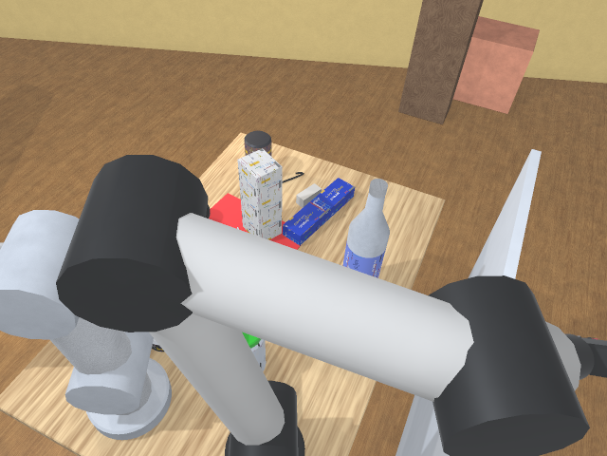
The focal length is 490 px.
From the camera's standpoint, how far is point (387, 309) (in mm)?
351

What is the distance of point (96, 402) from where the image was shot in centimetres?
72.7

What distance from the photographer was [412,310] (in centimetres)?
35.5

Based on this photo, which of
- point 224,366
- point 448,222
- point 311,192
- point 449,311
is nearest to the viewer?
point 449,311

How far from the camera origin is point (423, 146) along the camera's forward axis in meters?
2.768

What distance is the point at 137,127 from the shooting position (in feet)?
9.121

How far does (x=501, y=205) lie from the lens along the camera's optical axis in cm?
247.4

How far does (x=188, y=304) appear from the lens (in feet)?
1.203

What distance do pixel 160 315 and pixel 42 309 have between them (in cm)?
23.7

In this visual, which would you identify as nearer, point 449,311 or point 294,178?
point 449,311

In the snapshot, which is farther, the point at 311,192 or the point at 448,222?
the point at 448,222

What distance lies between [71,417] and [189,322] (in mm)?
564

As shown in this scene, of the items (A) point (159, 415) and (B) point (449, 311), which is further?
(A) point (159, 415)

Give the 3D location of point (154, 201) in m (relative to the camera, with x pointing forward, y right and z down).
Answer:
(0.367, -0.113, -0.020)

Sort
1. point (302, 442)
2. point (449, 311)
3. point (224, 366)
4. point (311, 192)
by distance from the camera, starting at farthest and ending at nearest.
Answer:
point (311, 192) → point (302, 442) → point (224, 366) → point (449, 311)

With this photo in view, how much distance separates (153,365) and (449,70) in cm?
236.5

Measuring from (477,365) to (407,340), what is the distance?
4.9cm

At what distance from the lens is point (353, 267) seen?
0.942 metres

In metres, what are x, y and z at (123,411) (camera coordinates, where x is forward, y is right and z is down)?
(0.756, -0.279, 0.285)

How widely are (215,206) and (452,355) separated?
0.911 m

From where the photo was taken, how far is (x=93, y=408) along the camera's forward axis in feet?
2.445

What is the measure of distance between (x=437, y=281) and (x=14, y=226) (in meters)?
1.834

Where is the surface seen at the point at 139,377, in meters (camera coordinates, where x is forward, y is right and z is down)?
(0.737, -0.248, 0.226)
